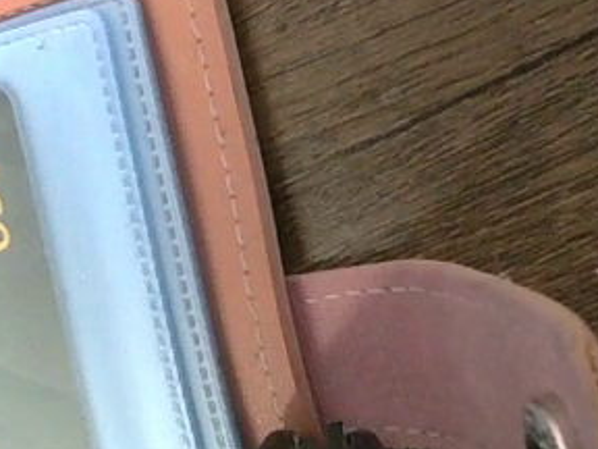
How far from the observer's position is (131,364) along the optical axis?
0.334ft

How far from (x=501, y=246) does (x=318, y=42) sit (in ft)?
0.098

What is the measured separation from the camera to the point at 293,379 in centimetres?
9.6

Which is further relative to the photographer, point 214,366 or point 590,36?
point 214,366

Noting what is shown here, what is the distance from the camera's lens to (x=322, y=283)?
0.313ft

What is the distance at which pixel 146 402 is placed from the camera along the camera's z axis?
0.102 m

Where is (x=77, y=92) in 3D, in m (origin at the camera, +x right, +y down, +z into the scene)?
(-0.026, -0.016, 0.096)

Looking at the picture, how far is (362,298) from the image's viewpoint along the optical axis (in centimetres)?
9.4

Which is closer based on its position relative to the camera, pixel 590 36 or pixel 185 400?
pixel 590 36

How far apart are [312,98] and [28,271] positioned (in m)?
0.044

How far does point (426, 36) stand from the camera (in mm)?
84

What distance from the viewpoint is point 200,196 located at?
95 mm

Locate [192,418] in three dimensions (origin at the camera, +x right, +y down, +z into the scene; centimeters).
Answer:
(-1.3, 2.4, 10.1)

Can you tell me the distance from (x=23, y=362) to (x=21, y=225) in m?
0.019

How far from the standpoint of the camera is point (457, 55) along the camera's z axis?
0.083m

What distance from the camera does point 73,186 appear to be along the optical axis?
0.100 meters

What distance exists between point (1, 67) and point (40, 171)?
1.4cm

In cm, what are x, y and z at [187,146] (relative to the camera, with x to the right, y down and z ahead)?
(-1.3, -0.9, 9.5)

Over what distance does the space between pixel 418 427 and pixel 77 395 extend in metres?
0.044
